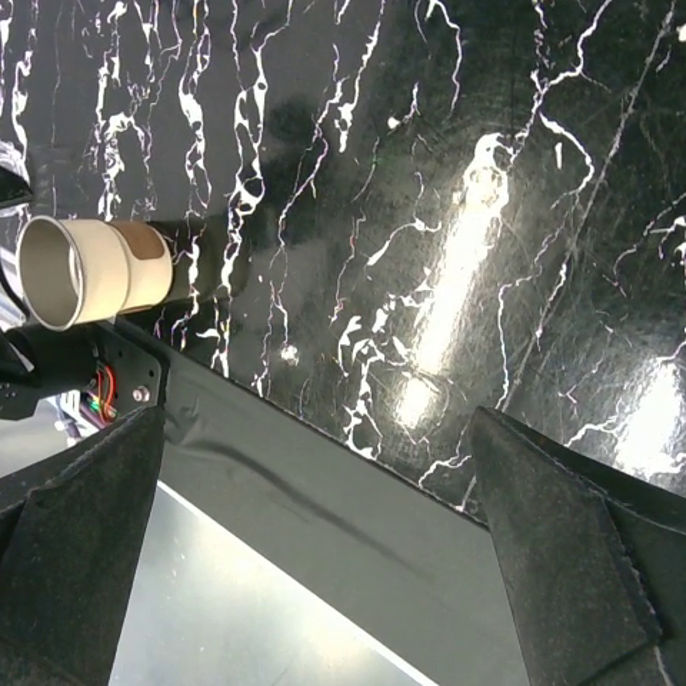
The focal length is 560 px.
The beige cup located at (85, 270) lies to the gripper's left.
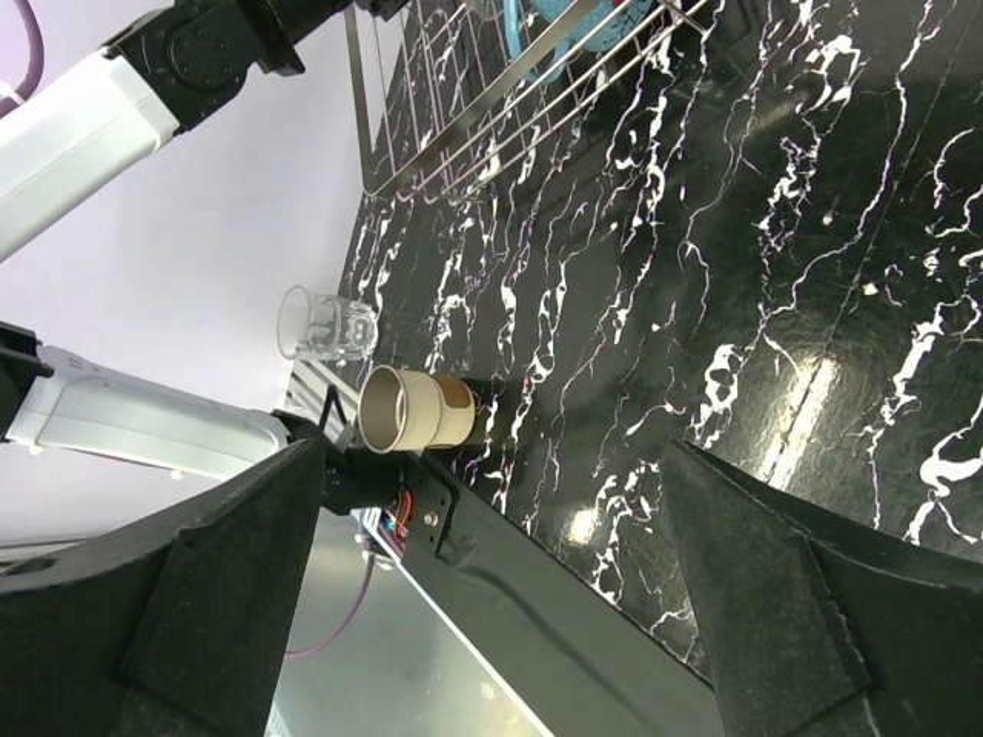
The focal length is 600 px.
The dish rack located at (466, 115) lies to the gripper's left.
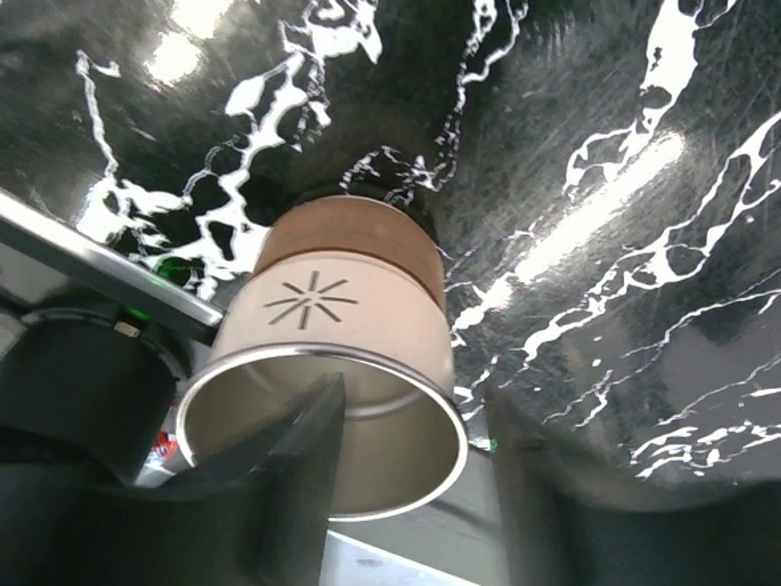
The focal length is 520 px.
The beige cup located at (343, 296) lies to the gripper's left.
